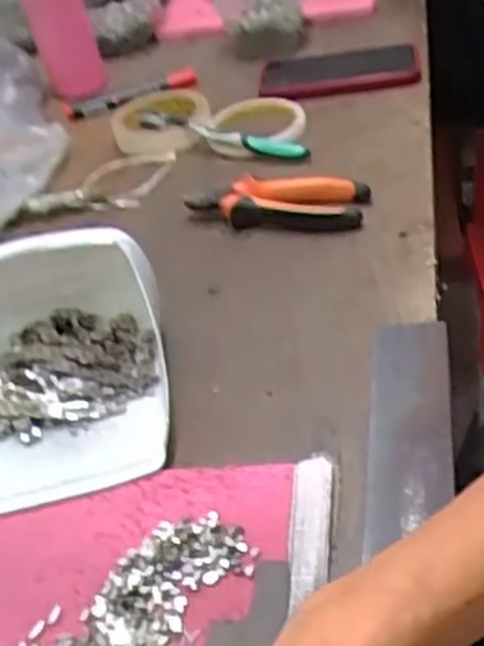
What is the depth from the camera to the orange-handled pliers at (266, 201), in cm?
70.6
